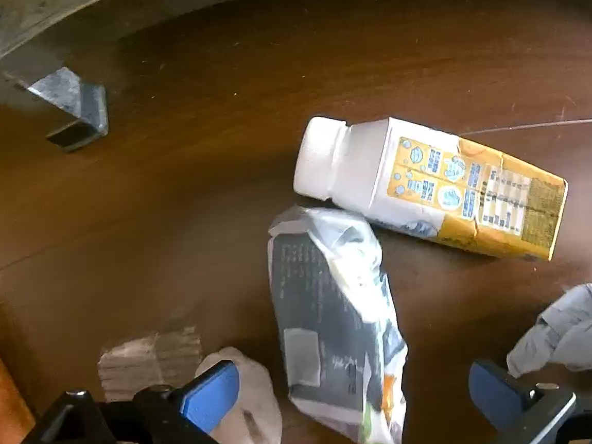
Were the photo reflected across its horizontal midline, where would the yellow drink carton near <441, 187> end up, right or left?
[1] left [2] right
2

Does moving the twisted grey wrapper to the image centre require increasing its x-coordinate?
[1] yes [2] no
2

